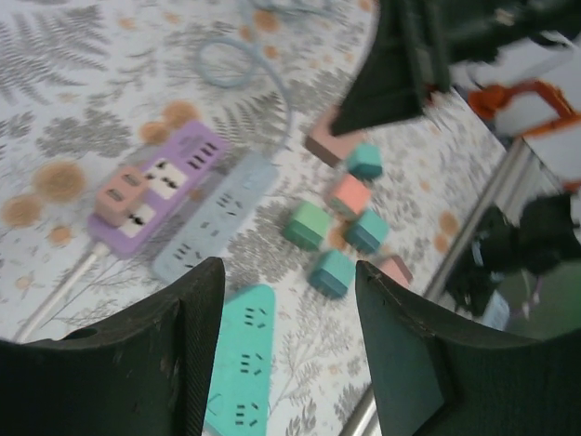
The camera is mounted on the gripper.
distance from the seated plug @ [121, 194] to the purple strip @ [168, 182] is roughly 7 cm
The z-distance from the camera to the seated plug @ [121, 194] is 29 cm.
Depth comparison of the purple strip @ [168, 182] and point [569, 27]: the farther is the purple strip @ [168, 182].
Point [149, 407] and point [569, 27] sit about 35 cm from each other.
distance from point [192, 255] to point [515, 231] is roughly 43 cm
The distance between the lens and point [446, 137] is 62 cm.
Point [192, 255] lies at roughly 35 cm from the camera.
